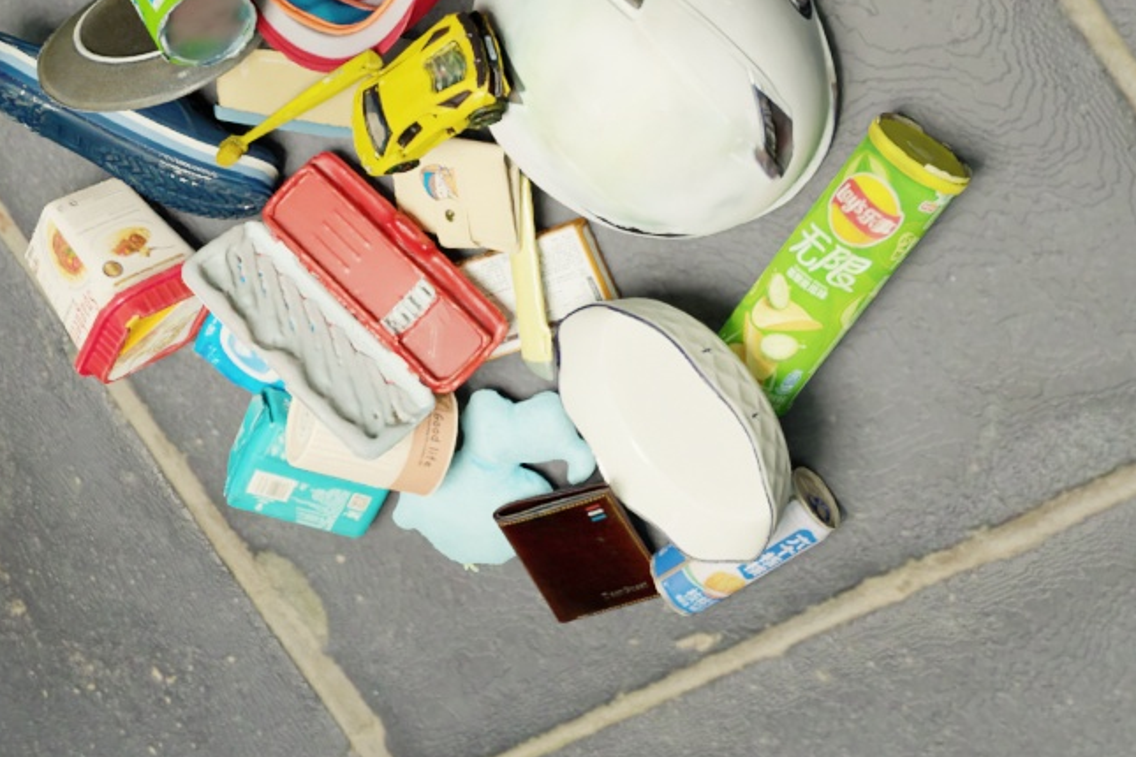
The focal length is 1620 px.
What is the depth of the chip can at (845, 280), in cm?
107.1
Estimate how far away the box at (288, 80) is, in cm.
115.8
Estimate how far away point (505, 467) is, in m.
1.200
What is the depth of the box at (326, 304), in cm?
116.2
